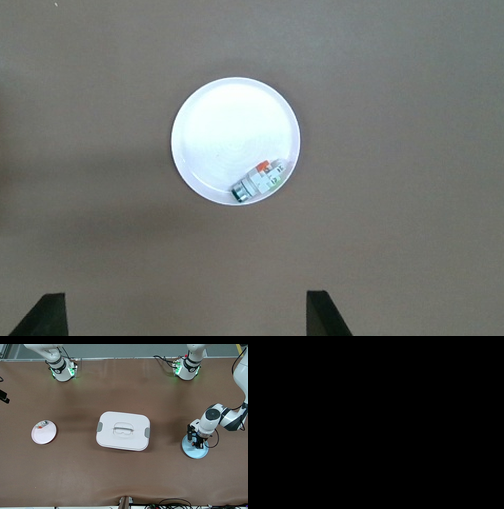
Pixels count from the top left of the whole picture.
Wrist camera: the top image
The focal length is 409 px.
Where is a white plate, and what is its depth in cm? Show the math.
Pixel: (222, 134)
Edge pixels: (190, 96), (281, 187)
Size in pixels = √((281 - 190)² + (187 - 96)²) = 129 px
Real size ≈ 18.5 cm
Depth = focal length · real size / size in pixels = 409 · 18.5 / 129 = 58.7 cm
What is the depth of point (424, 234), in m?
0.620
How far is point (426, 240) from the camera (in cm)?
62.1
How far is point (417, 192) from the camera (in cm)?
61.0
